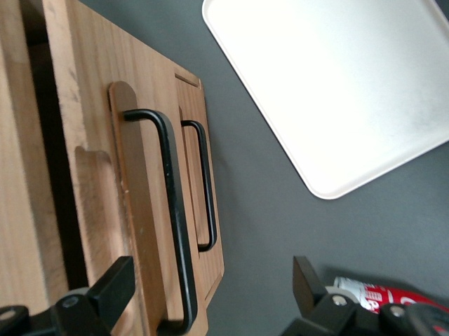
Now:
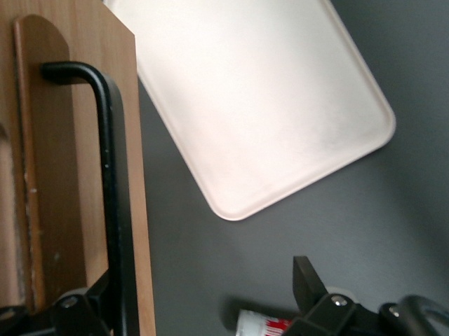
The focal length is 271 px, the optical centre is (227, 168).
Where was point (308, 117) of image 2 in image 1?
[400, 101]
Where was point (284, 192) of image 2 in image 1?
[377, 172]
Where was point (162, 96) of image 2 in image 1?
[258, 91]
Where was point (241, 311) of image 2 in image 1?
[338, 277]
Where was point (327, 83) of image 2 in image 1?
[420, 67]
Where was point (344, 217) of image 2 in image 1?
[437, 193]
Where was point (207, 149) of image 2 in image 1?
[302, 136]
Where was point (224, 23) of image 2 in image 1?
[315, 18]
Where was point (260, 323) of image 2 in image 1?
[359, 287]
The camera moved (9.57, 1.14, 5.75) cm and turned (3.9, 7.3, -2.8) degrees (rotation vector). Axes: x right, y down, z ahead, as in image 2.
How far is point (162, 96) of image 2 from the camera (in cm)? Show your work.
Match in image 1: (258, 91)
Lens distortion: small
With the camera's turn undone = (258, 91) rotated by (-3.9, -7.3, 2.8) degrees = (226, 112)
Parallax in x = 226 - 162 = 64 px
Pixels from centre = 226 - 227 = -1 px
Depth = (focal length * move right - pixels from centre * move ahead) / parallax = (271 * 9.57 - (-1) * 5.75) / 64 = (2593.47 - (-5.75)) / 64 = 2599.22 / 64 = 40.6 cm
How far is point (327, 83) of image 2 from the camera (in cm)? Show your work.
Match in image 1: (420, 67)
Lens distortion: small
With the camera's turn undone = (420, 67) rotated by (-3.9, -7.3, 2.8) degrees = (373, 102)
Parallax in x = 373 - 327 = 46 px
Pixels from centre = 373 - 227 = 146 px
Depth = (focal length * move right - pixels from centre * move ahead) / parallax = (271 * 9.57 - 146 * 5.75) / 46 = (2593.47 - 839.5) / 46 = 1753.97 / 46 = 38.1 cm
